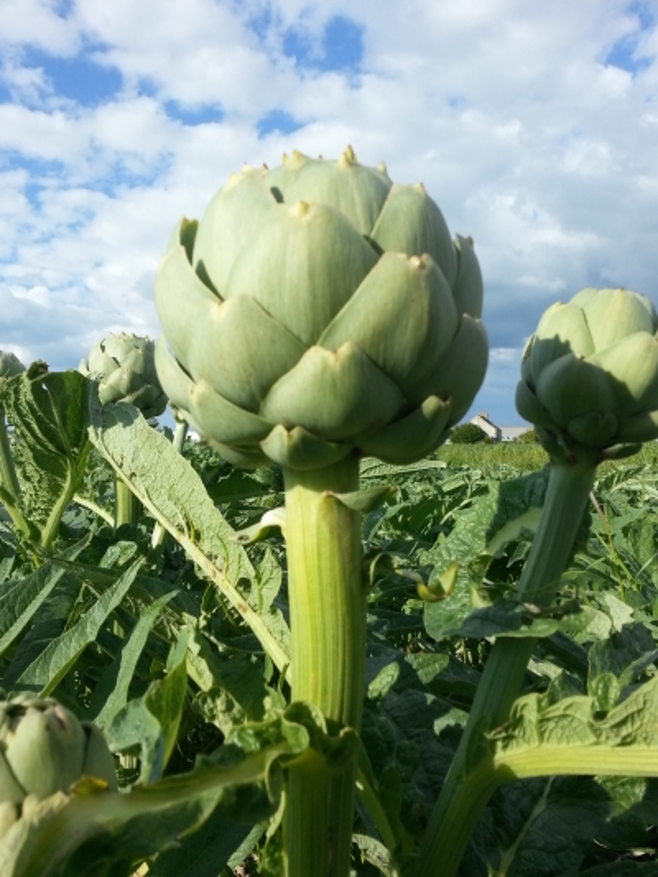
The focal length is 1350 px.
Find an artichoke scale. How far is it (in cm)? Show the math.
Position in the image: (301, 267)
Edge pixels: (227, 298), (357, 232)
Apparent span = √((357 − 227)² + (298 − 232)²) = 146 px
Real span ≈ 4.7 cm
Depth = focal length × real span / apparent span = 1350 × 4.7 / 146 = 43.5 cm
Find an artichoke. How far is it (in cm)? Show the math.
Position in the image: (321, 316)
Edge pixels: (157, 296), (486, 336)
Apparent span = √((486 − 157)² + (336 − 296)²) = 331 px
Real span ≈ 11.0 cm
Depth = focal length × real span / apparent span = 1350 × 11.0 / 331 = 44.9 cm
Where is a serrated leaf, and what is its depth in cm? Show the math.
Position in the image: (181, 510)
Edge pixels: (96, 399), (287, 665)
Apparent span = √((287 − 96)² + (665 − 399)²) = 327 px
Real span ≈ 14.8 cm
Depth = focal length × real span / apparent span = 1350 × 14.8 / 327 = 61.1 cm
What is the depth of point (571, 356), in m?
0.547
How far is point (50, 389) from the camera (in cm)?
69.2
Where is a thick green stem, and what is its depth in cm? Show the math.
Position in the image: (505, 672)
Edge pixels: (426, 876), (578, 468)
Apparent span = √((578 − 426)² + (876 − 468)²) = 435 px
Real span ≈ 16.8 cm
Depth = focal length × real span / apparent span = 1350 × 16.8 / 435 = 52.1 cm
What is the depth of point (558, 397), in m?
0.546
